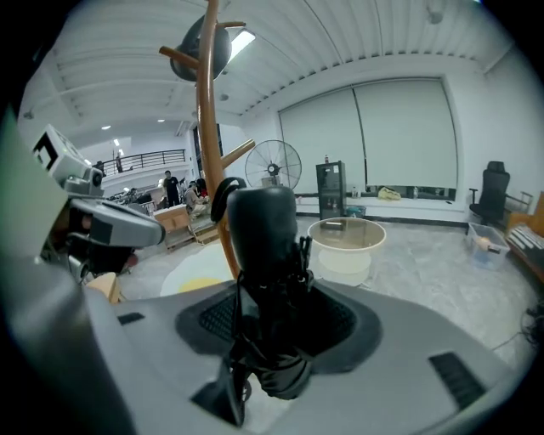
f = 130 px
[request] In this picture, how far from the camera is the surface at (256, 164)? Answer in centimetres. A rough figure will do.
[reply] That's 163cm.
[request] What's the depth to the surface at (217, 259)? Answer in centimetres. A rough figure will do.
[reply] It's about 111cm away.
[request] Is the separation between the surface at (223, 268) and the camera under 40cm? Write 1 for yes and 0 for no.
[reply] 0
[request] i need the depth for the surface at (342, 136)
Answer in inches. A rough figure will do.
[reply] Roughly 81in from the viewpoint.
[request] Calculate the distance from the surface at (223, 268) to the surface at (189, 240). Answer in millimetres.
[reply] Looks like 1867mm.
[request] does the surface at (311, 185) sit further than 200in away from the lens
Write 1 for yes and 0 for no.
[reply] 0
